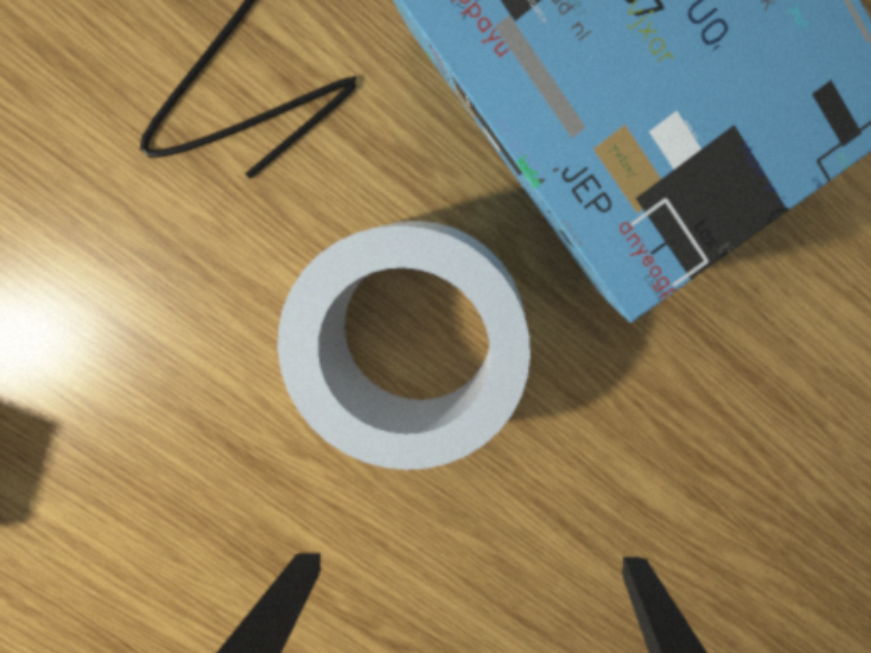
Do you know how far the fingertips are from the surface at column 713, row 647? 27.2 centimeters
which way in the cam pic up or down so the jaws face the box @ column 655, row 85 up
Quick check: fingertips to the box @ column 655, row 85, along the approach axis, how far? 8.0 centimeters
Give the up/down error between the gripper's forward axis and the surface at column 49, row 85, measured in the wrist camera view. up 15.0 centimeters
